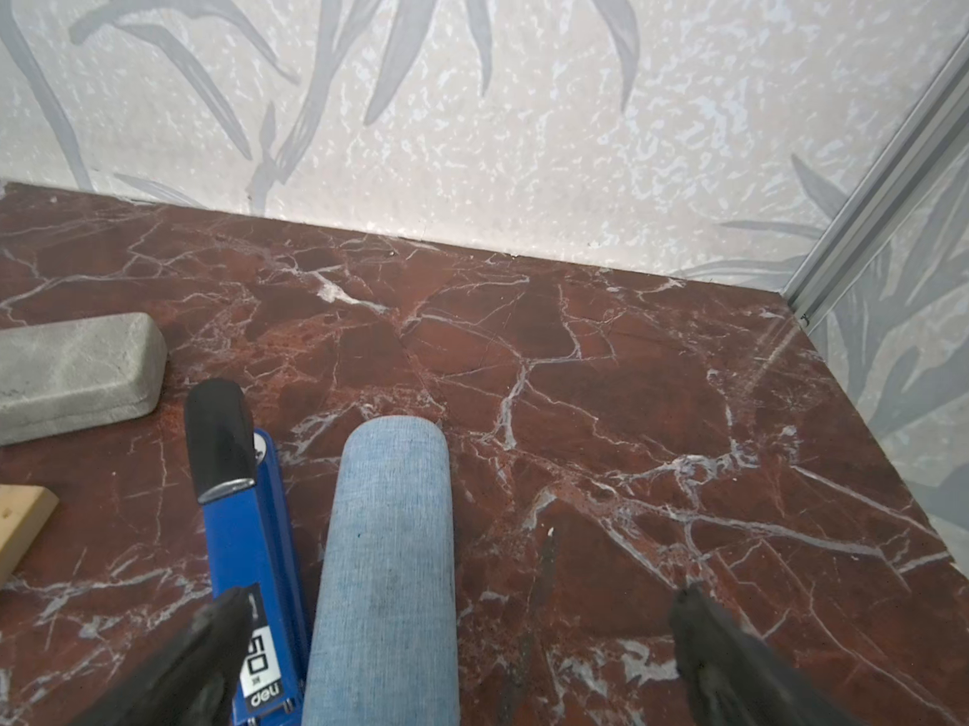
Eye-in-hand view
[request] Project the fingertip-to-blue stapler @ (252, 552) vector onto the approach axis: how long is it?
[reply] 67 millimetres.
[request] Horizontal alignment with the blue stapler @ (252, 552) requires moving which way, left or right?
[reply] My answer: left.
